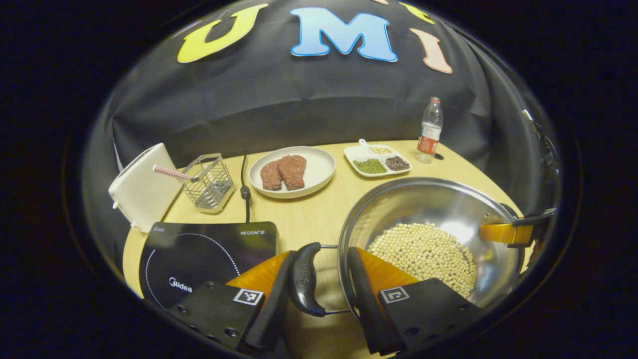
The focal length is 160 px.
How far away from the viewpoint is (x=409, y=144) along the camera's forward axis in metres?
0.535

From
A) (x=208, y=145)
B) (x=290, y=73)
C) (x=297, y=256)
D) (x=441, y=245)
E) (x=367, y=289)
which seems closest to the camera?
(x=367, y=289)

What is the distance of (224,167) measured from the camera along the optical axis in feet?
1.065

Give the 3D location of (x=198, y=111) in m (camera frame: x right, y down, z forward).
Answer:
(-0.419, -0.279, 0.381)

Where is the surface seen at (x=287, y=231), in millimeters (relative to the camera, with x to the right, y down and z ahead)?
(-55, 98, 268)

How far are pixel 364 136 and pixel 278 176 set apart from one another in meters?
0.358

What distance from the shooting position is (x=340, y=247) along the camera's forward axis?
139 mm

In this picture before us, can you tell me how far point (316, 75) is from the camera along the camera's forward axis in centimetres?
39.3

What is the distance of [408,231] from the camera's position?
0.699 feet

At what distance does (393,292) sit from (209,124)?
2.092ft

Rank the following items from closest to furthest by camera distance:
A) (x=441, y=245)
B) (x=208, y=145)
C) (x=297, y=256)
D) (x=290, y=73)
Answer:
1. (x=297, y=256)
2. (x=441, y=245)
3. (x=290, y=73)
4. (x=208, y=145)

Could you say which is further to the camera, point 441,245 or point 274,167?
point 274,167

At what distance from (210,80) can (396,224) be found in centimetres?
66.9

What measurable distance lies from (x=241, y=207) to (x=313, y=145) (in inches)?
13.95

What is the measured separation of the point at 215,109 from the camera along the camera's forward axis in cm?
39.8

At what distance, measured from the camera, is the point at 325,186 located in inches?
14.33

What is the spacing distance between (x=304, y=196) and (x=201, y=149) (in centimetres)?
47.7

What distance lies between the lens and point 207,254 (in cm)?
15.2

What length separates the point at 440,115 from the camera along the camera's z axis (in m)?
0.325

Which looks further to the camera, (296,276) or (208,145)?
(208,145)

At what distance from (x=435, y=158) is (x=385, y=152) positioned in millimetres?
198

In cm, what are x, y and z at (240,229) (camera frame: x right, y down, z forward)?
(-11.1, 7.5, 19.6)

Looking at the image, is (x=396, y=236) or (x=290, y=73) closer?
(x=396, y=236)
